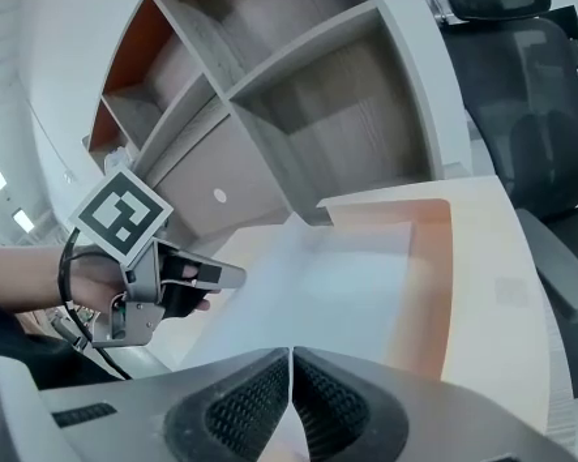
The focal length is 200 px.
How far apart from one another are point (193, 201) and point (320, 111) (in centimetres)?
53.0

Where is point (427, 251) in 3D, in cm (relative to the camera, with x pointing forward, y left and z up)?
(19.5, -15.7, -2.0)

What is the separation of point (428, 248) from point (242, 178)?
48.2 cm

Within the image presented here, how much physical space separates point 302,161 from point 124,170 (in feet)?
1.194

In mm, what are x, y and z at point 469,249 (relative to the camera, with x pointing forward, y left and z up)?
(111, -128, -10)

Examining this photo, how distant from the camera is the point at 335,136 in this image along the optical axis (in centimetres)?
38.4

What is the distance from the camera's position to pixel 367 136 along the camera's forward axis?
14.19 inches

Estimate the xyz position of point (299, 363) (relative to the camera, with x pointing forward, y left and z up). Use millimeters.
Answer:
(87, -5, -68)

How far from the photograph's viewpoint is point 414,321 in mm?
146

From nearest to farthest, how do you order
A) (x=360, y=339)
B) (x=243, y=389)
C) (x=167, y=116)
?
(x=243, y=389), (x=360, y=339), (x=167, y=116)

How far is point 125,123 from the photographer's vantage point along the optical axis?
15.72 inches

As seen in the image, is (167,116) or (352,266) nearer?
(352,266)

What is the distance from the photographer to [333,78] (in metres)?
0.317

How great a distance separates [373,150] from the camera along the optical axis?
372 mm

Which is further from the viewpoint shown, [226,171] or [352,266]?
[226,171]

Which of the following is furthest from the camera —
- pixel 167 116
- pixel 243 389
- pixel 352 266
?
pixel 167 116

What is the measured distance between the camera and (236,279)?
0.229 m

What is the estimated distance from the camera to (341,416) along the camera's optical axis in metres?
0.057

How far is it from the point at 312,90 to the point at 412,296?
1.265 ft

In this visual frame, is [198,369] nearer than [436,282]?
Yes

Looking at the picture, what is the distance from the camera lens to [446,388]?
0.048 metres

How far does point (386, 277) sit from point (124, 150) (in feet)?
2.321

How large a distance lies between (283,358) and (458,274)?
12.2cm
